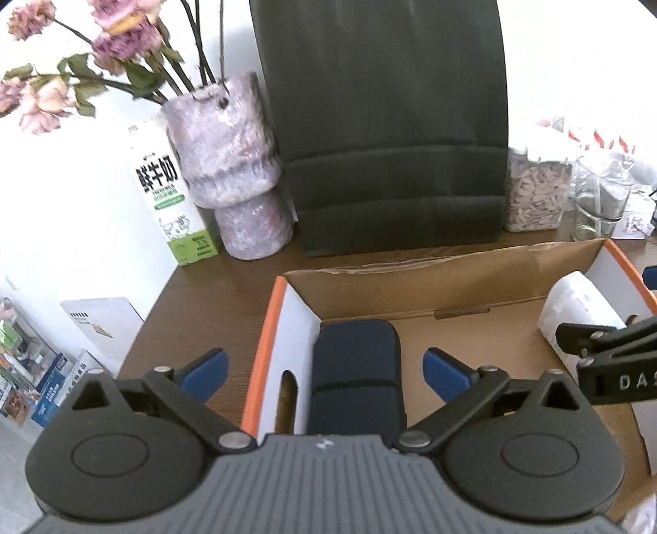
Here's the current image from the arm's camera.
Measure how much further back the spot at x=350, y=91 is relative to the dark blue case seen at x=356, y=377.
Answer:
About 51 mm.
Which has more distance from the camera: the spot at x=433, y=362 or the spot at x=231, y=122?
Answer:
It would be the spot at x=231, y=122.
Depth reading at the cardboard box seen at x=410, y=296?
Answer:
Approximately 272 mm.
